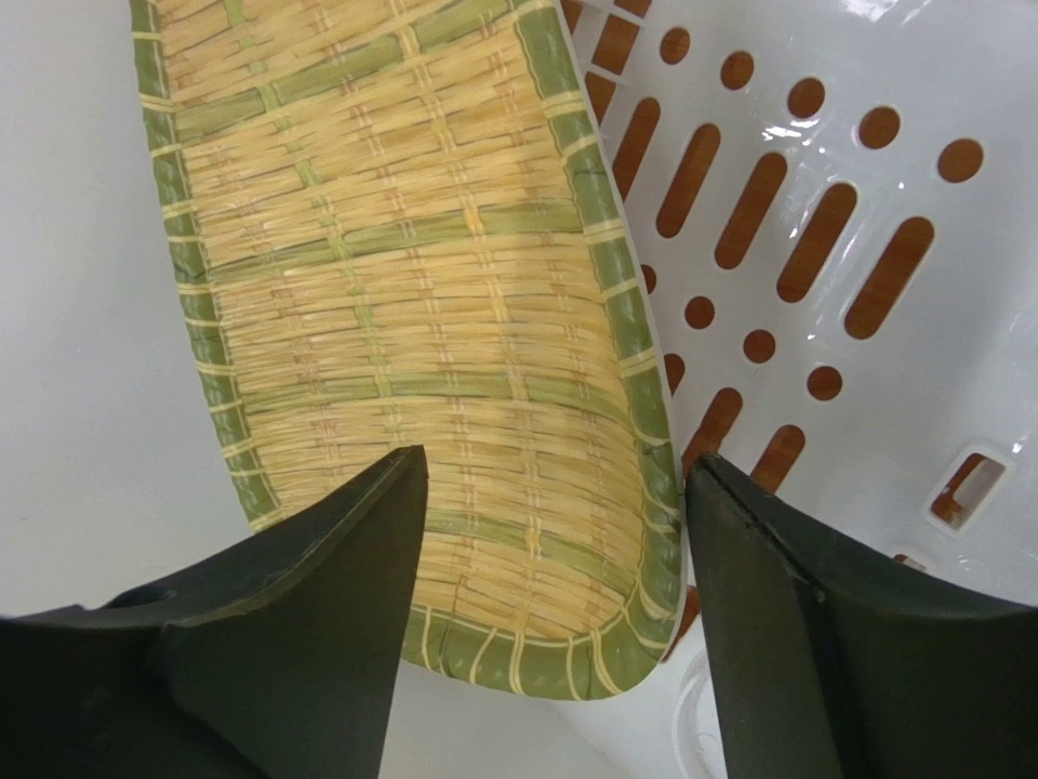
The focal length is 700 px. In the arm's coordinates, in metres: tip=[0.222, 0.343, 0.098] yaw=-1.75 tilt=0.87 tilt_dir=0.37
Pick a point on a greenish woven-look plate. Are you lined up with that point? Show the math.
Greenish woven-look plate: at (408, 292)
Where the gripper would land, going straight down: (602, 443)
Gap right in the picture ≈ -0.054 m
Gap up in the picture ≈ 0.036 m
Picture right, in the arm's axes = (cos(yaw), sin(yaw)) = (cos(-1.75), sin(-1.75)) = (-0.178, -0.984)
Picture up, in the arm's axes = (-sin(yaw), cos(yaw)) = (0.984, -0.178)
Move = gap right * picture right + gap up * picture up = -0.054 * (-0.178, -0.984) + 0.036 * (0.984, -0.178) = (0.045, 0.047) m
New position = tip + move = (0.222, 0.343) + (0.045, 0.047) = (0.267, 0.390) m
Distance to move = sqrt(0.045^2 + 0.047^2) = 0.065 m
Lined up (within 0.02 m)? 0.065 >= 0.02, so no
